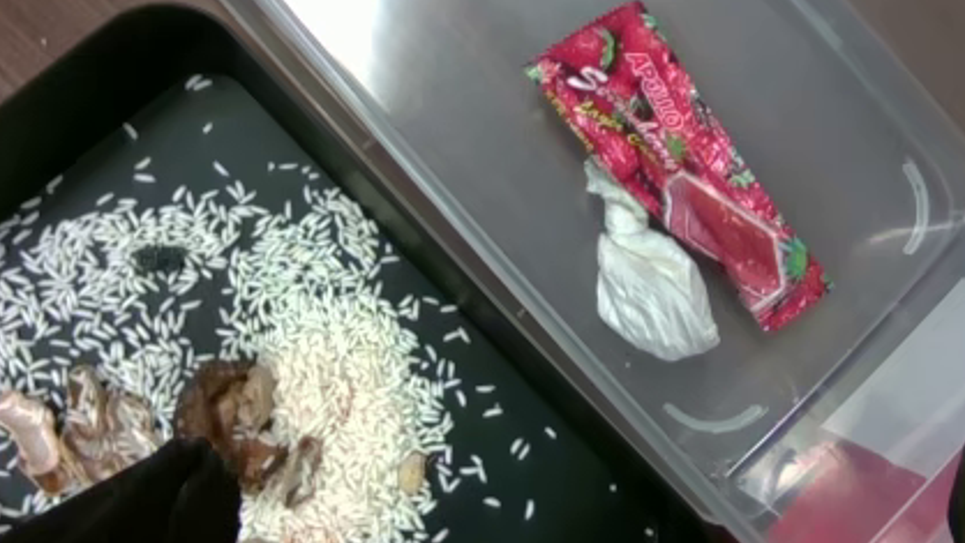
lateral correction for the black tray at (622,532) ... Right.
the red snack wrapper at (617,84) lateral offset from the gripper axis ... Right: 0.8 centimeters.
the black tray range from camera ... 27.8 centimeters.
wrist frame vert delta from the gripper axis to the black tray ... Down: 15.7 centimeters.
